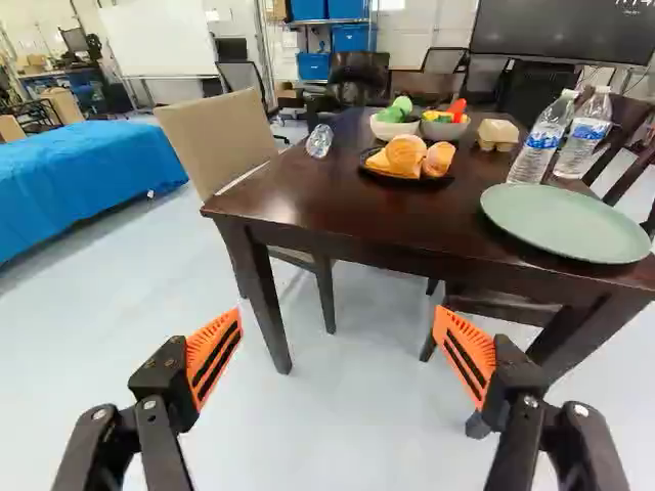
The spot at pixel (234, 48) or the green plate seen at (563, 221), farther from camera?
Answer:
the spot at pixel (234, 48)
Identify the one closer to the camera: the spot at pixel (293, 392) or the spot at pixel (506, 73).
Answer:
the spot at pixel (293, 392)
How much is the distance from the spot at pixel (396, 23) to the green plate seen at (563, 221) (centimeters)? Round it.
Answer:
408 centimetres
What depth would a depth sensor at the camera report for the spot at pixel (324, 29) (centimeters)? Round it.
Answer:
334 centimetres
